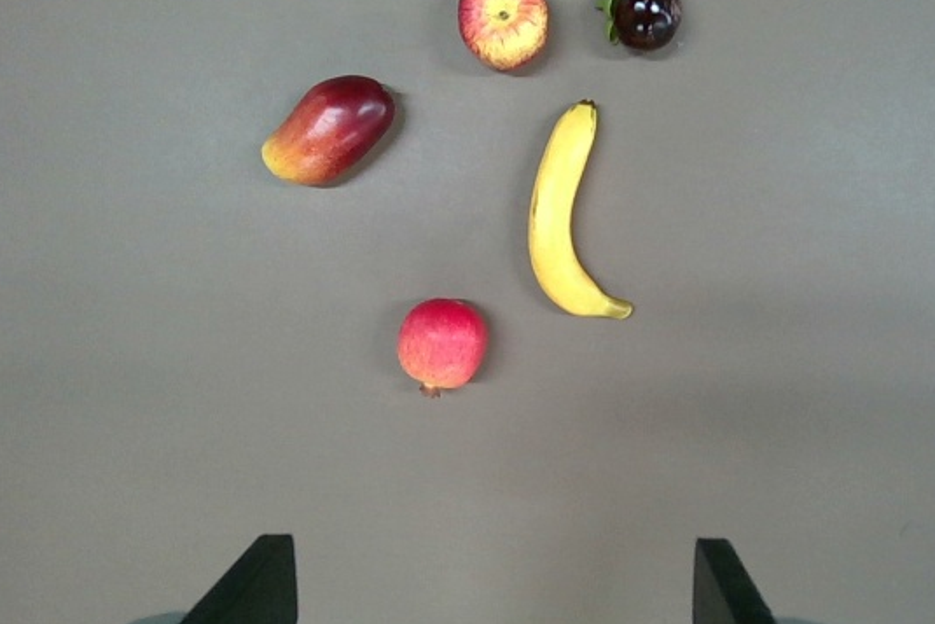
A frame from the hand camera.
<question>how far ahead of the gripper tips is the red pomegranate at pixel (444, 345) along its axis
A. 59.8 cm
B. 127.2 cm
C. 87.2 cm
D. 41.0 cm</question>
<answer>D</answer>
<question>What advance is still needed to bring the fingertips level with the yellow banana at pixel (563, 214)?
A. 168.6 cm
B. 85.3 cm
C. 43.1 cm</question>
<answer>C</answer>
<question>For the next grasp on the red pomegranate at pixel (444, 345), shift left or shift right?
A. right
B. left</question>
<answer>B</answer>
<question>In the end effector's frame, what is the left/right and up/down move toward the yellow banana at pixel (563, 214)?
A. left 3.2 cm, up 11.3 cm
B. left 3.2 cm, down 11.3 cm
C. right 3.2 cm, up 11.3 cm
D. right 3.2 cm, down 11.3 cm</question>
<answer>C</answer>
